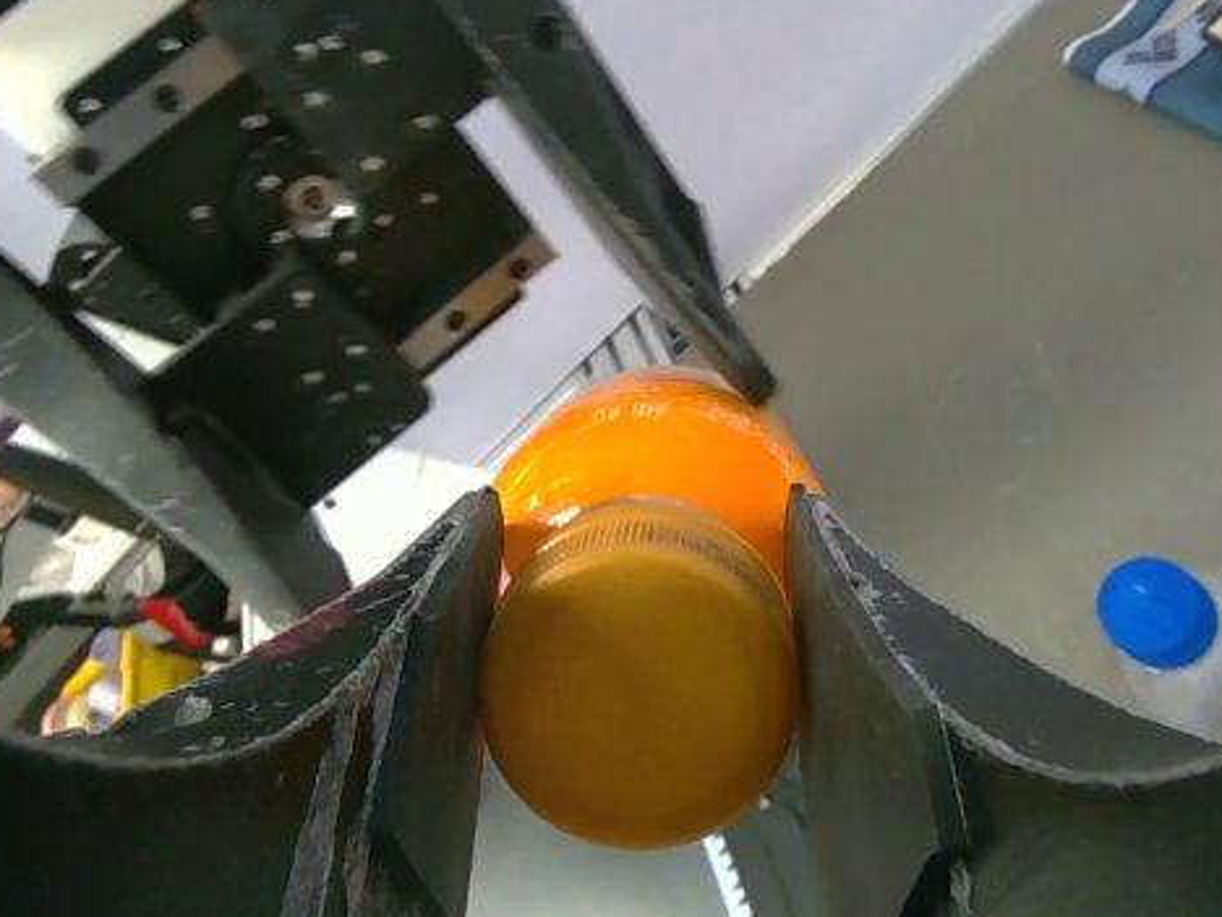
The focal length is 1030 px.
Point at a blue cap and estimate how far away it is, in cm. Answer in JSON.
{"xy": [1155, 610], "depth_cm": 29.4}
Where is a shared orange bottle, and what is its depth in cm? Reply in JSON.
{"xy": [609, 578], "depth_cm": 10.7}
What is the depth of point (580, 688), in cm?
8.0
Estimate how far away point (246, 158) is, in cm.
21.9
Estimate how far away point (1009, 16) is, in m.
0.778
